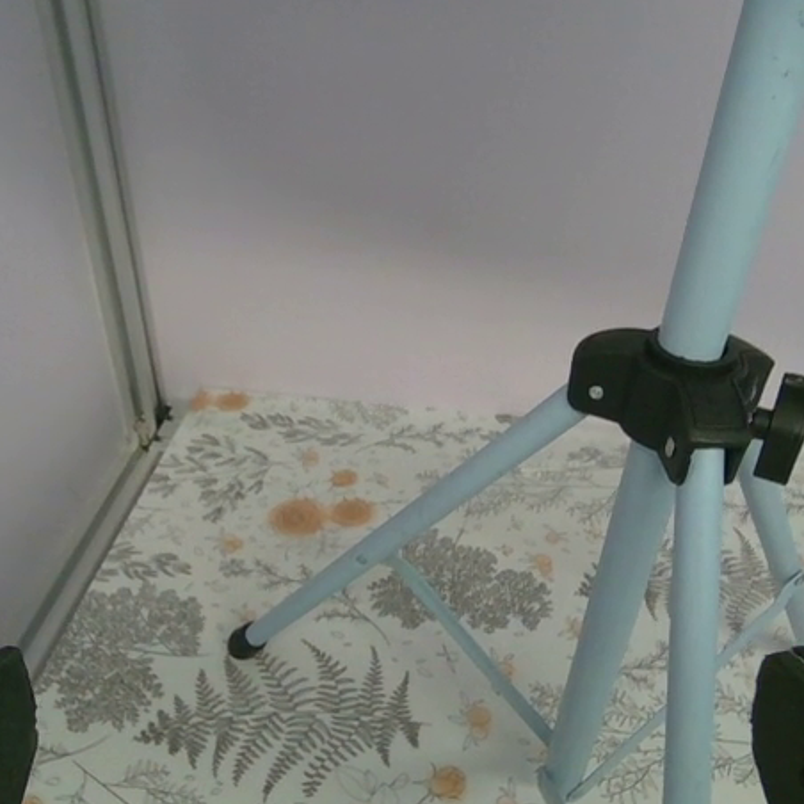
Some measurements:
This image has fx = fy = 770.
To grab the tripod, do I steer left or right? Right
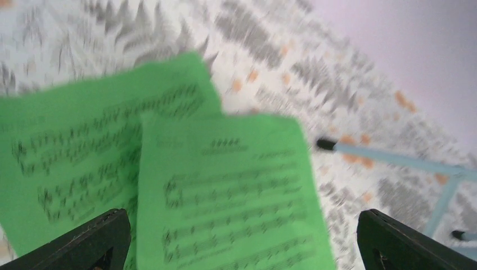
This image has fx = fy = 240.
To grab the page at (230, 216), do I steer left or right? Left
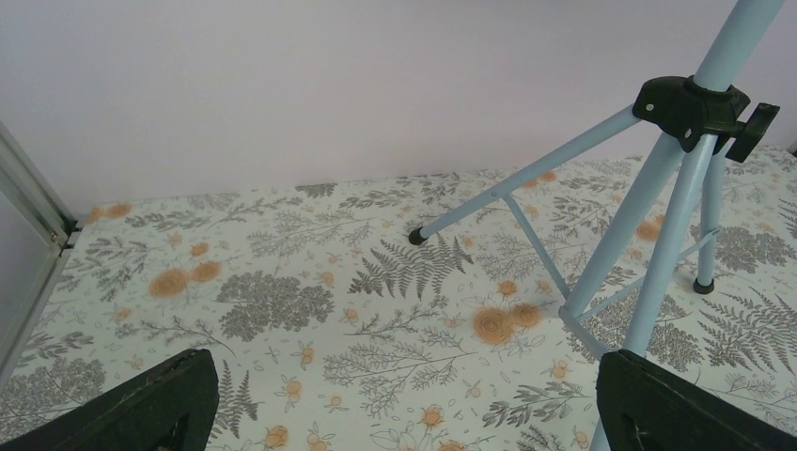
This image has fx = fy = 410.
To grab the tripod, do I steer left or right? Right
